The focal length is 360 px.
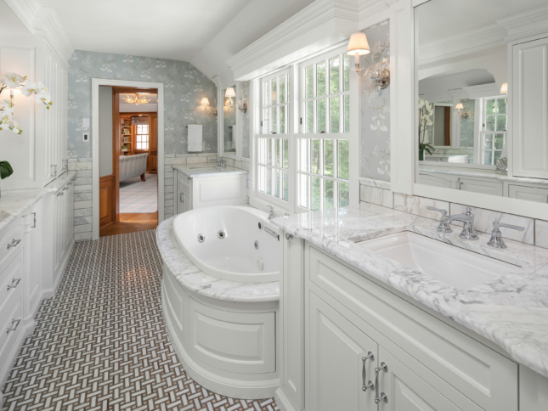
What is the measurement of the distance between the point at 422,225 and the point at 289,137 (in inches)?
70.1

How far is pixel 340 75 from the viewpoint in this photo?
2.50m

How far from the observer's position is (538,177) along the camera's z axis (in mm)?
1300

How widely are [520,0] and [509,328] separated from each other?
121cm

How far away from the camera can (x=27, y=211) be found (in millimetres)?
2328

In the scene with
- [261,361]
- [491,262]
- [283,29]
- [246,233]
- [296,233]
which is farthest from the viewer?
[246,233]

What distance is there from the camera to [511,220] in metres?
1.39

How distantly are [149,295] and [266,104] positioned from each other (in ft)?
6.91

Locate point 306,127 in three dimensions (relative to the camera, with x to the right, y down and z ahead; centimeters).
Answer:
(27, -64, 299)

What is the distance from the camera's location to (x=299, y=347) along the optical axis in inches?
61.7

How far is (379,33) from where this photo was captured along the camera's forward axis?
6.64 feet

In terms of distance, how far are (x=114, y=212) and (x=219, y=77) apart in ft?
8.38

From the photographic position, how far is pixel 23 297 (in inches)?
90.9

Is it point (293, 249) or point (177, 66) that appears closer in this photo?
point (293, 249)

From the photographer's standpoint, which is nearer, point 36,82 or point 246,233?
point 36,82

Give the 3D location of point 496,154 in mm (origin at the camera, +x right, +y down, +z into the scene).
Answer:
(878, -199, 1436)

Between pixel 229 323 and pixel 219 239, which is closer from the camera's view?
pixel 229 323

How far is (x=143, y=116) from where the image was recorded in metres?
12.5

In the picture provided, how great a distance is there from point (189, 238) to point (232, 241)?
0.43m

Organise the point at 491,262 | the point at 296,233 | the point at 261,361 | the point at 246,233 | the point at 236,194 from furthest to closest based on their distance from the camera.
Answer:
the point at 236,194, the point at 246,233, the point at 261,361, the point at 296,233, the point at 491,262

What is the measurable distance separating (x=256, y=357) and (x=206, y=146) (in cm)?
383

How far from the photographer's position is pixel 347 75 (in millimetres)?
2439

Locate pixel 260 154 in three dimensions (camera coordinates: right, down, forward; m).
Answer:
(-0.15, -0.54, 3.86)
